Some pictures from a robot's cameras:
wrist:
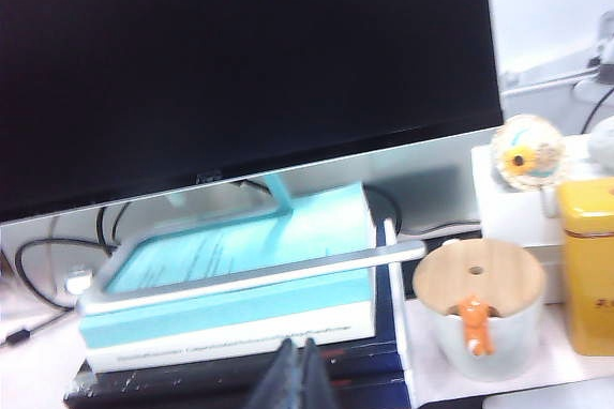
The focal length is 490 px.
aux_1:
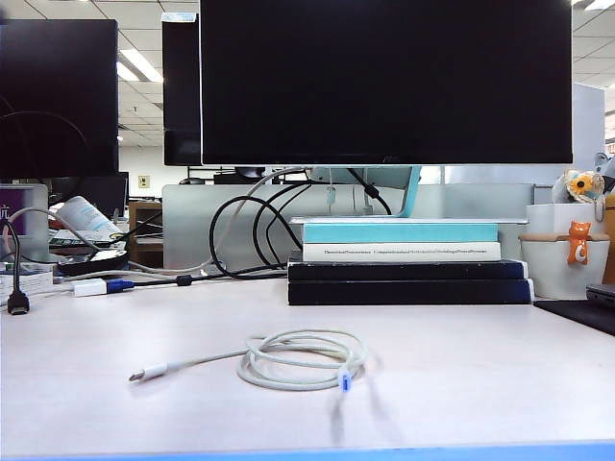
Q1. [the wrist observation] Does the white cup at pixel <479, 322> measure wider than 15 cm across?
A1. no

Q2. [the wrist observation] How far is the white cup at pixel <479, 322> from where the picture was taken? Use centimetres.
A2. approximately 34.3 cm

